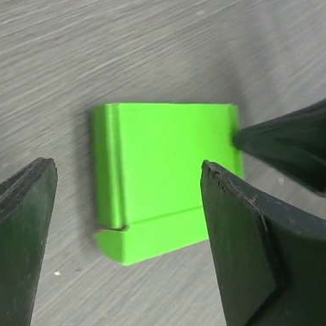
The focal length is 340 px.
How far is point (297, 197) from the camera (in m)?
0.369
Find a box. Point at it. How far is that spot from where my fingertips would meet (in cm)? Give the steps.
Where the fingertips would meet: at (127, 166), depth: about 14.9 cm
Box: at (128, 176), depth: about 22.3 cm
Ahead = object depth - fingertip depth = 22.3 - 14.9 = 7.4 cm
Right of the fingertips: about -0.1 cm
Down from the fingertips: about 1.5 cm
Straight-line distance = sqrt(ahead^2 + right^2 + down^2) = sqrt(7.4^2 + (-0.1)^2 + 1.5^2) = 7.6 cm
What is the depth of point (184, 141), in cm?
25.3
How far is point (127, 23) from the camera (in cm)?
26.7
